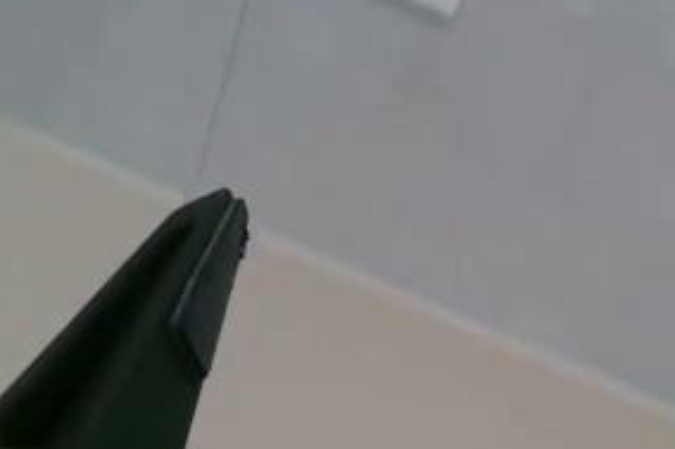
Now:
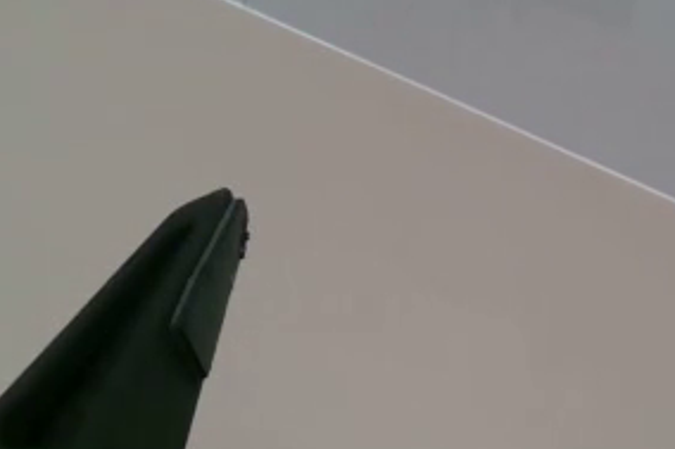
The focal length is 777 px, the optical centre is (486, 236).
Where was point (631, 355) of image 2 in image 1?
out of view
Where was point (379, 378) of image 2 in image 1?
out of view
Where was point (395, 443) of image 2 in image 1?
out of view
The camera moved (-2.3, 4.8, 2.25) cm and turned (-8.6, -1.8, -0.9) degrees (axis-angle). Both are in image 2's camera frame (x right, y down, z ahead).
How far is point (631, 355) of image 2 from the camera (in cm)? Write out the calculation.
Same point in image 1: out of view, so can't triangulate
Depth by eye ~ 45.8 cm
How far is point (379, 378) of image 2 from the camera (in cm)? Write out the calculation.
Same point in image 1: out of view, so can't triangulate
Depth by eye ~ 37.8 cm
